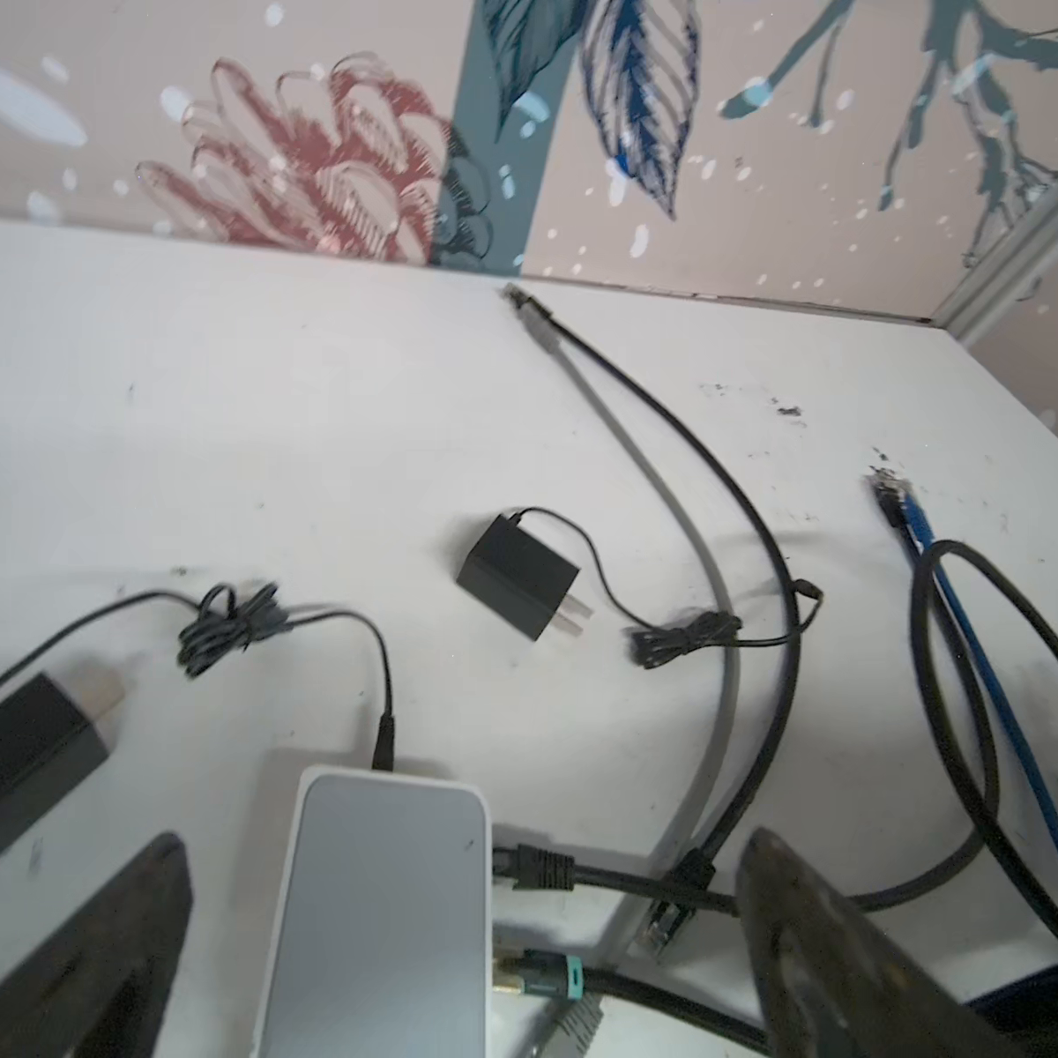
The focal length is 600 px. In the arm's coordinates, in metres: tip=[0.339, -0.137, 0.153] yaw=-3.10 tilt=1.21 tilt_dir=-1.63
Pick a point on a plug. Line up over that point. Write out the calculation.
Plug: pixel (512, 575)
Spot straight below the gripper: (354, 968)
Error right in the picture ≈ 0.058 m
Error up in the picture ≈ 0.143 m
Picture right, in the arm's axes = (cos(yaw), sin(yaw)) = (cos(-3.10), sin(-3.10)) = (-0.999, -0.042)
Picture up, in the arm's axes = (-sin(yaw), cos(yaw)) = (0.042, -0.999)
Move = error right × picture right + error up × picture up = 0.058 × (-0.999, -0.042) + 0.143 × (0.042, -0.999) = (-0.052, -0.145) m
Goal = tip + move = (0.339, -0.137) + (-0.052, -0.145) = (0.287, -0.282) m
Distance to move = √((-0.052)² + (-0.145)²) = 0.154 m
Lined up to begin with (within 0.02 m)? 0.154 ≥ 0.02, so no
